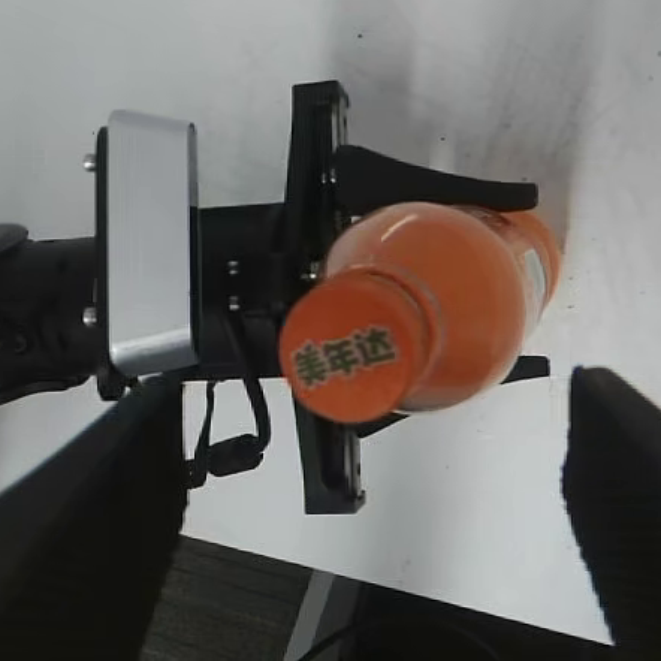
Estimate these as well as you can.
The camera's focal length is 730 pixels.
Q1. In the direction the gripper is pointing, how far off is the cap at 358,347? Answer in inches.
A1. 1 inch.

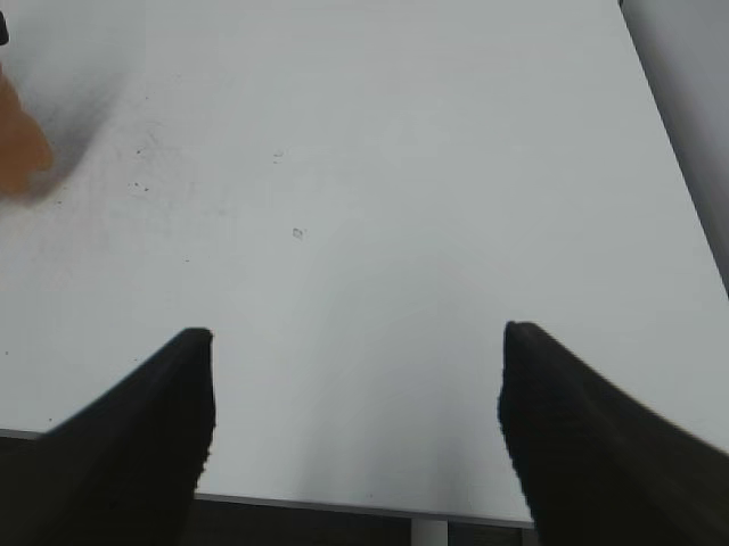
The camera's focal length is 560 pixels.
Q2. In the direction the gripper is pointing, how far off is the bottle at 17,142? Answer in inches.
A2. 11 inches.

